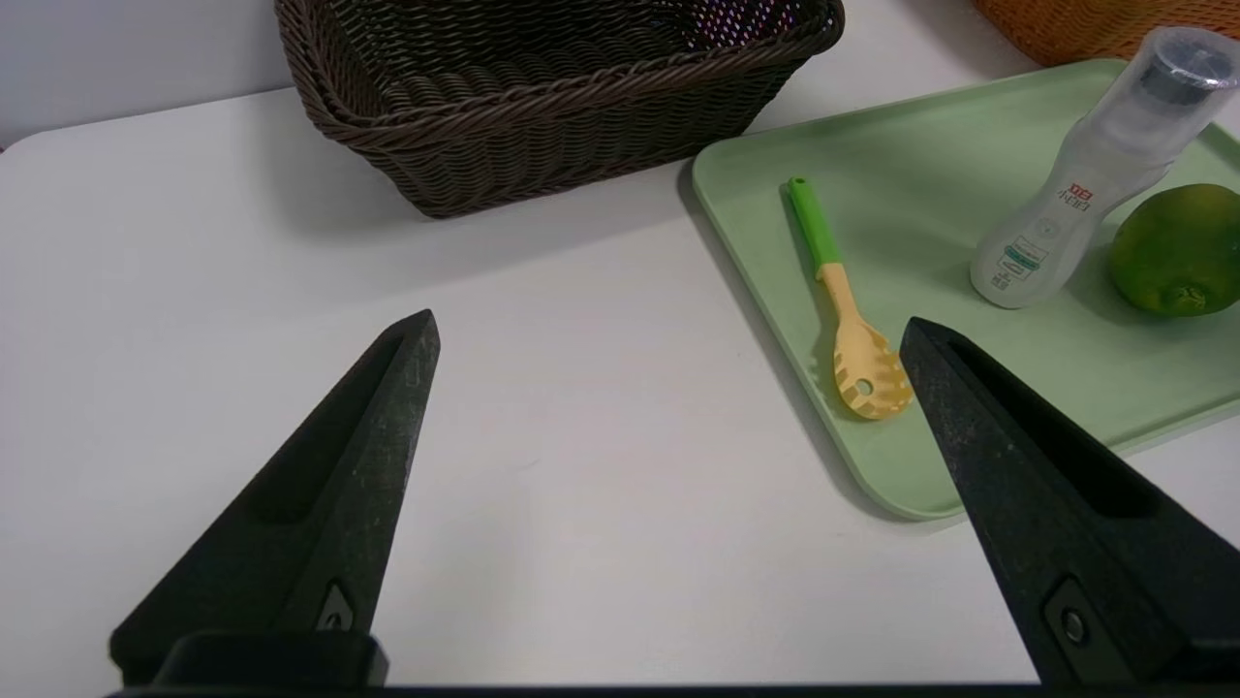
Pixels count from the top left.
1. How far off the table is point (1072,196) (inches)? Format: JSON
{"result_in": 3.4}
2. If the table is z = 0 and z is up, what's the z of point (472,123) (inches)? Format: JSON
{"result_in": 3.9}
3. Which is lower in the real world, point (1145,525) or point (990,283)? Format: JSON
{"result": "point (990,283)"}
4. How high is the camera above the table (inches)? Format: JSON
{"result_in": 11.6}
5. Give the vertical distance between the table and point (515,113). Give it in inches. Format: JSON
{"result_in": 3.8}
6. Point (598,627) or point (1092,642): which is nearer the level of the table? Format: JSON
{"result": "point (598,627)"}
